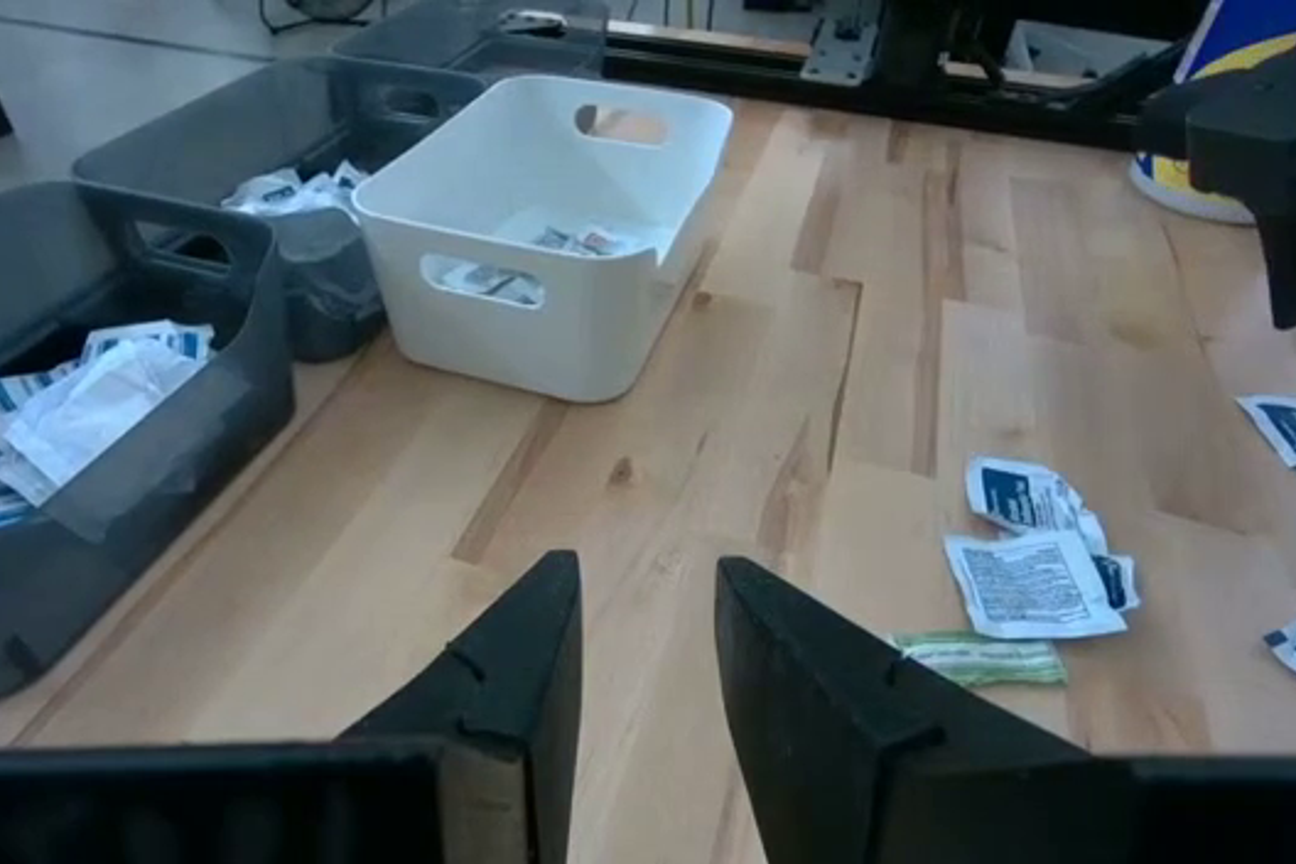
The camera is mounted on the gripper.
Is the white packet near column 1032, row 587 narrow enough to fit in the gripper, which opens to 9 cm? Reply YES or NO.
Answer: YES
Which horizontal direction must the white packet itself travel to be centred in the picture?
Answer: left
